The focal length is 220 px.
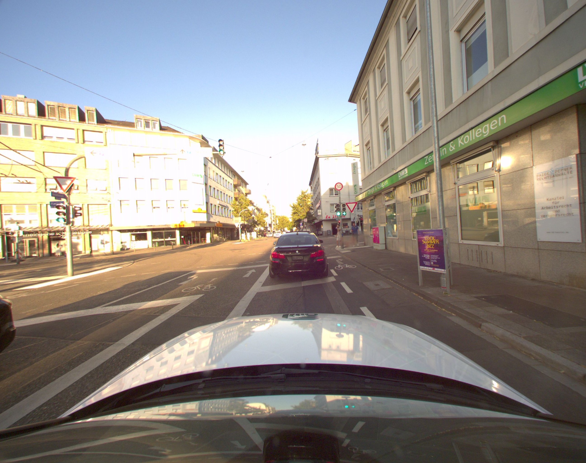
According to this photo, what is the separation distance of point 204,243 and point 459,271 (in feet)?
115

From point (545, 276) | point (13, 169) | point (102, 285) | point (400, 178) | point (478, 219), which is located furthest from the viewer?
point (13, 169)

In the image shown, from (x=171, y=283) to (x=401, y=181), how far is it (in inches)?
391

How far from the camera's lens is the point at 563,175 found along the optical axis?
4111mm

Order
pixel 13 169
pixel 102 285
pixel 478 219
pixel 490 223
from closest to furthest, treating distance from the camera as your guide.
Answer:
pixel 490 223
pixel 478 219
pixel 102 285
pixel 13 169

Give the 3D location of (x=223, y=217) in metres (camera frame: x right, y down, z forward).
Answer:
(-14.54, -2.46, 43.04)

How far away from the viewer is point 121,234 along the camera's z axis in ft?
96.3

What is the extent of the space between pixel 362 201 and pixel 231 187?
40116mm

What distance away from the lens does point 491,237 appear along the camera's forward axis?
5702 mm

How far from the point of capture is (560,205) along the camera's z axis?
13.7 feet

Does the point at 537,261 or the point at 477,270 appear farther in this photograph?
the point at 477,270

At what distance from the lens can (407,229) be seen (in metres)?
10.1

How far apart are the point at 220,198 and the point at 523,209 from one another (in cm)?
4273

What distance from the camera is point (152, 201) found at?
31.0m

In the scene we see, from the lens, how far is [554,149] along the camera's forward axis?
422 cm

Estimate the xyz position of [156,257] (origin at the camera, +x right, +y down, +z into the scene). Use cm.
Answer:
(-1024, 197, 1591)

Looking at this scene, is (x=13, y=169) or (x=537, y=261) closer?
(x=537, y=261)

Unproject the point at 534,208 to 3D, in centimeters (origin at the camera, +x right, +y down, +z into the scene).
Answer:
(501, -46, 464)

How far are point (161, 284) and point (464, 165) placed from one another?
1018cm

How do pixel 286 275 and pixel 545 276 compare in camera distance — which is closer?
pixel 545 276

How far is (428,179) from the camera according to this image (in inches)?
325

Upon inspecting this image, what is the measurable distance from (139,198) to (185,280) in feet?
97.8

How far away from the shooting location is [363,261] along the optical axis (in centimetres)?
889
